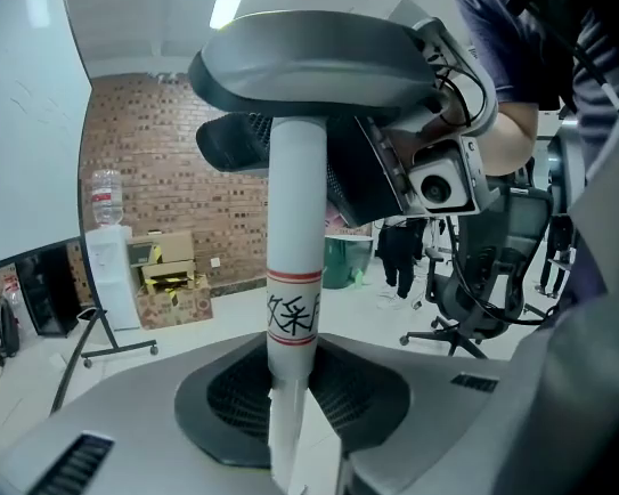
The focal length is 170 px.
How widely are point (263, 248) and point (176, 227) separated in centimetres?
98.2

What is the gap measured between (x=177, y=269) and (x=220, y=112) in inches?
65.18

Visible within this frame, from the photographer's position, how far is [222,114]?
139.1cm

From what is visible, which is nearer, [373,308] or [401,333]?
[401,333]

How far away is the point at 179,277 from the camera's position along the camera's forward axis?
1.10 meters

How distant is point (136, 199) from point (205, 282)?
3.384 ft

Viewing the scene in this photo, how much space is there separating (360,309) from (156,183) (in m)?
2.27

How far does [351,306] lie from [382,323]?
0.35 meters

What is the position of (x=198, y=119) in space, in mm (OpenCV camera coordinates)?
(-1085, -1308, 1256)

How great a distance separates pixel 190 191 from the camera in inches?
54.17

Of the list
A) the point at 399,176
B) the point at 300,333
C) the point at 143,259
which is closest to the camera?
the point at 300,333

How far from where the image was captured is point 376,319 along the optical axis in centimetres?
140.6

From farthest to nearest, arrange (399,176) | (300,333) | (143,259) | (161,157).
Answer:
(161,157) → (143,259) → (399,176) → (300,333)

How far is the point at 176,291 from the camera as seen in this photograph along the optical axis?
1.10m

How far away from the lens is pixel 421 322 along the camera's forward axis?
4.329 ft

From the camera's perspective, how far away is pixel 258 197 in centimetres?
182.6

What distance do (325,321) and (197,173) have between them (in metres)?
1.82

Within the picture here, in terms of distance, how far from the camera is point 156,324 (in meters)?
1.01

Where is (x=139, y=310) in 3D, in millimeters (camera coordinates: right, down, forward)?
(-1306, 522, 924)

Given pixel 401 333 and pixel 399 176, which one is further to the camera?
pixel 401 333

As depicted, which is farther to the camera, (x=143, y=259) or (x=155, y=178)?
(x=155, y=178)

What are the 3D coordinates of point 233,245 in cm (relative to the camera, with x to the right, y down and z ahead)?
(-82.3, -1.5, 173.7)

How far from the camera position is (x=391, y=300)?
1716mm
